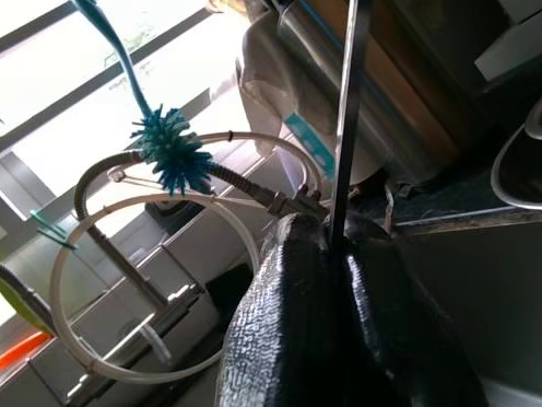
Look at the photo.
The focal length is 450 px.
Give me the range from the camera to point (286, 209).
44.0 cm
Where along the depth axis is point (112, 262), counting from the camera?
52.0 cm
Distance of point (249, 184) from the lens?
43.9 cm
How far are point (286, 209) and point (127, 357) from each other?
24.8 cm
Is point (369, 310) more than 3 cm from where the picture was taken?
yes
How far away from the viewer does point (15, 211) sit?
54.7 cm
Estimate how far from the lens point (127, 357) is.
49.8 cm
What is the direct line distance between point (43, 137) and point (249, 184)?
34.6 cm
